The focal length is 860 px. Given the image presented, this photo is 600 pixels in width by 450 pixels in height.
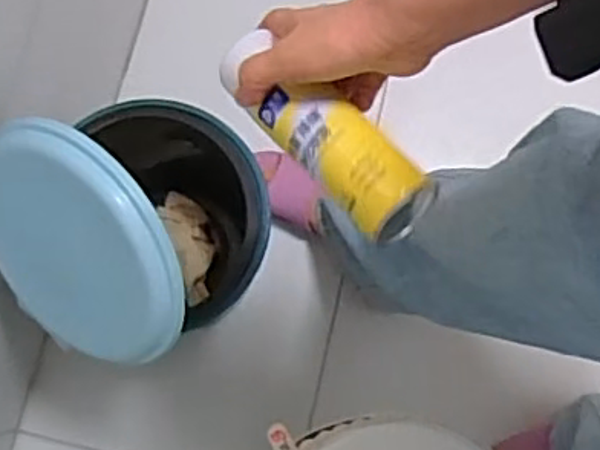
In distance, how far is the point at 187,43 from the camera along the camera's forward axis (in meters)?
1.41

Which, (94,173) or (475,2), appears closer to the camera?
(475,2)

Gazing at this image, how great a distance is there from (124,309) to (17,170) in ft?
0.52

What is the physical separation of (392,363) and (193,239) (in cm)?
33.7

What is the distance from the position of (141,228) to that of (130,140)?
0.46 meters

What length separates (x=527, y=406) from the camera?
1196 mm

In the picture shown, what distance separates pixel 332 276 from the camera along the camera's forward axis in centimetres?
123.2

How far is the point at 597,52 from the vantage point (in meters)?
0.39

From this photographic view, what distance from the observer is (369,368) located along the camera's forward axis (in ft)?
4.01

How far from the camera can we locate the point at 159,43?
4.557 feet

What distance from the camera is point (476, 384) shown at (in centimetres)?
121.2

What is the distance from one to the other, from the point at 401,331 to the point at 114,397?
0.41 m

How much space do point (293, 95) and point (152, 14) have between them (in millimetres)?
905

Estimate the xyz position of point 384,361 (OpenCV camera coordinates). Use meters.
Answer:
(0.121, 0.195, 1.223)

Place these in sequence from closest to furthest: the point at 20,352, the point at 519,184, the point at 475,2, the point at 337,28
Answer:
the point at 475,2, the point at 337,28, the point at 519,184, the point at 20,352

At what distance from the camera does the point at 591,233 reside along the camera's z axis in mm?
486

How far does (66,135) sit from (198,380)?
54.8cm

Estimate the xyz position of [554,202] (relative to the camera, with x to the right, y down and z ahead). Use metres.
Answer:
(0.166, -0.014, 0.559)

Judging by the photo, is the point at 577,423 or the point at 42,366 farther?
the point at 42,366

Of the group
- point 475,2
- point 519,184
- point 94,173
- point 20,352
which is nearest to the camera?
point 475,2

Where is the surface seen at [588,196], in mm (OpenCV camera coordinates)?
(173, -17, 515)

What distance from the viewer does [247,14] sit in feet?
4.68
